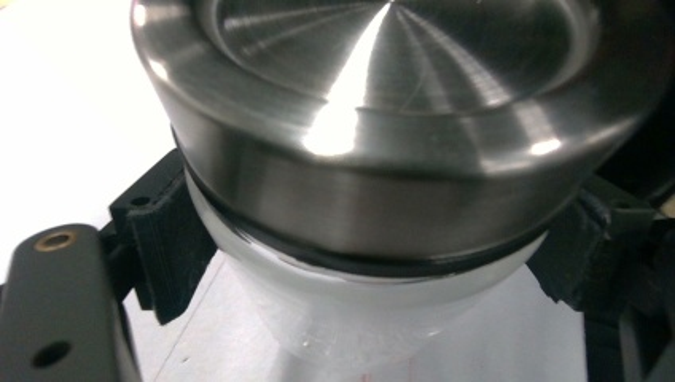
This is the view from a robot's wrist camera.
[INFO] depth reading for pixel (658, 312): 2.4 in
[INFO] more distant: pixel (78, 53) or pixel (89, 196): pixel (78, 53)
[INFO] closer to viewer pixel (537, 293) vs pixel (589, 296): pixel (589, 296)
[INFO] pixel (593, 218) depth: 2.8 in
